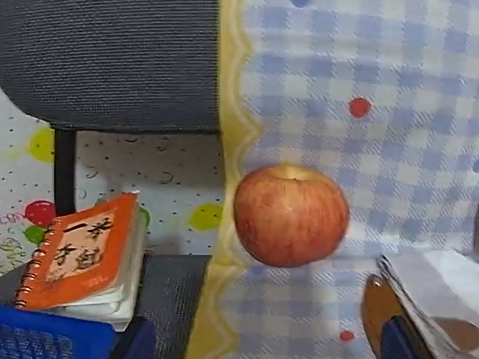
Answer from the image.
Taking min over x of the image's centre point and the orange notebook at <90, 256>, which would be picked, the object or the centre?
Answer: the object
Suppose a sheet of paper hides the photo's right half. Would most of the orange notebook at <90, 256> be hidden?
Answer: no
